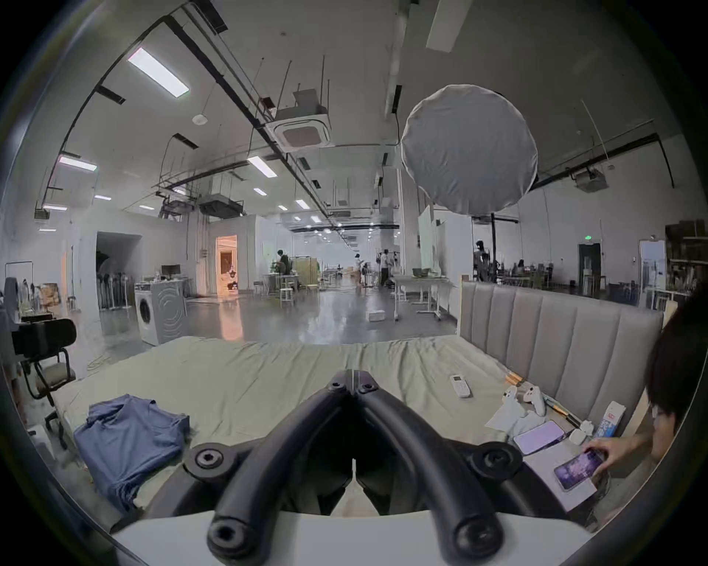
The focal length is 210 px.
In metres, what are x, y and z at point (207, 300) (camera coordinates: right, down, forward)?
(-4.777, 0.566, 5.700)

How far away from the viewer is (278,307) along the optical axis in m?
4.997

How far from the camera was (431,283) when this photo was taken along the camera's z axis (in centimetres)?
346.3

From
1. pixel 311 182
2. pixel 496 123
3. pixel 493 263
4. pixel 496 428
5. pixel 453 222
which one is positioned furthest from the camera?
pixel 311 182

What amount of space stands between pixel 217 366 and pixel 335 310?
3.741 metres

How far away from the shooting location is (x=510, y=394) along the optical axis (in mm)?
496

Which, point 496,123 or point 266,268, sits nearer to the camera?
point 496,123

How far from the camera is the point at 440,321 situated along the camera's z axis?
3337 mm

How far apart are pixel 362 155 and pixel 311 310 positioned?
229.20 inches

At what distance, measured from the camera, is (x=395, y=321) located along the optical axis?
3.485m

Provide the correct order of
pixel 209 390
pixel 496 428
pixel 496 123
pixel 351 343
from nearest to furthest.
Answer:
pixel 496 428, pixel 209 390, pixel 496 123, pixel 351 343

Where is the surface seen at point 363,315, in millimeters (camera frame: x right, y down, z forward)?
(177, 636, 4001)

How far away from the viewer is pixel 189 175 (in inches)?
233.04

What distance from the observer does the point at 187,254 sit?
6.219 metres

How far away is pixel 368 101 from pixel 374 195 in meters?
4.256

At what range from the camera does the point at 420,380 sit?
736 millimetres

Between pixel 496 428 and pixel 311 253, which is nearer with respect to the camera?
pixel 496 428

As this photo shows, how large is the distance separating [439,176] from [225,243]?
8.150 meters

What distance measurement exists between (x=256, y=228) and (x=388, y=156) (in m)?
5.462

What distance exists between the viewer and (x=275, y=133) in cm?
279.4

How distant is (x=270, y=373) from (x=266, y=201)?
330.19 inches

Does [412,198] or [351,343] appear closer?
[351,343]

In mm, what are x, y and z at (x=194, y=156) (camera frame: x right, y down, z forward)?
(-5623, -4438, 5014)
